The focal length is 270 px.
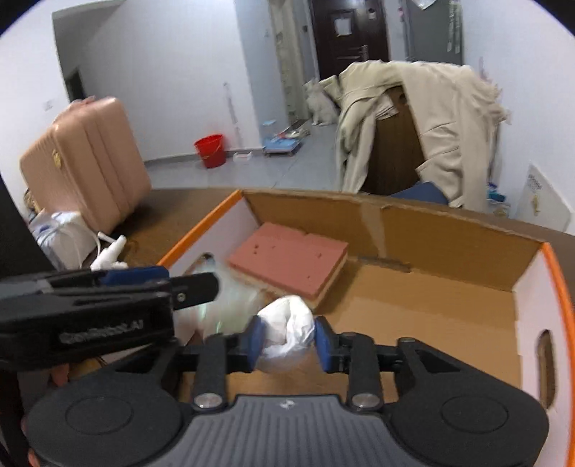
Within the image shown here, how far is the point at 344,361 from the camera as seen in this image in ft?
0.301

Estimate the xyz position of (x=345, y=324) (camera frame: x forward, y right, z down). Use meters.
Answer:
(0.221, 0.048, 0.055)

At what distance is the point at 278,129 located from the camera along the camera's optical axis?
2728 millimetres

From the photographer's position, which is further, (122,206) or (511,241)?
(122,206)

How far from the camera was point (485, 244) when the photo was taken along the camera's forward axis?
0.639 ft

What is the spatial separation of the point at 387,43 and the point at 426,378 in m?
4.442

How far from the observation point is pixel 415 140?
0.693 meters

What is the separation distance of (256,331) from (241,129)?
2.707 meters

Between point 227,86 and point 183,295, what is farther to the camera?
point 227,86

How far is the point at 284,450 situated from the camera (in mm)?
40

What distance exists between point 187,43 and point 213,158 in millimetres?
1308

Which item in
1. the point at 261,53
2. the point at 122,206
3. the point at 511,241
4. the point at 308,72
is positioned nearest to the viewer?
the point at 511,241

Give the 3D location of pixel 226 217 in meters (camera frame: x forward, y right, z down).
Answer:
(0.268, -0.064, -0.043)

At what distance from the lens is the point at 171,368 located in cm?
7.3

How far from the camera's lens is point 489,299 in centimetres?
20.7

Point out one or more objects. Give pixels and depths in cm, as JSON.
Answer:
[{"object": "crumpled white plastic bag", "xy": [288, 329], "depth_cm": 13.5}, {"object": "pink foam block", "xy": [288, 264], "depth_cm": 23.9}, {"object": "pink suitcase", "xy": [86, 165], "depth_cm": 30.6}]

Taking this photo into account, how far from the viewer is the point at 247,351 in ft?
0.307
